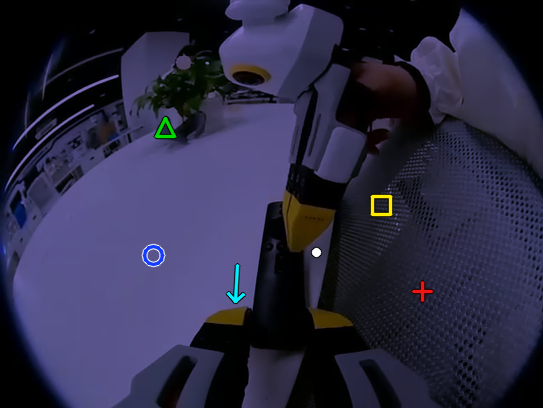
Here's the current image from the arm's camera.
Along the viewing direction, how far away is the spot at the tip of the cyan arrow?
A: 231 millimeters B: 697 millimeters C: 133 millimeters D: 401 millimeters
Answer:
C
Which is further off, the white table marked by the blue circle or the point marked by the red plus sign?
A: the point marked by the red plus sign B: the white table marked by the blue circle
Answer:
B
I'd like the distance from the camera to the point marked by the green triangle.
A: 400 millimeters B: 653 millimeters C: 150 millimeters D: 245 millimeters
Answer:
A
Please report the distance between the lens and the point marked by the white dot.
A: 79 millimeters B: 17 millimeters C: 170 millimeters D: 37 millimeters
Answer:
C
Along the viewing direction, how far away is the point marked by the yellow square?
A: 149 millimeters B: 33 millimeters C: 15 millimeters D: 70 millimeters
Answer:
A
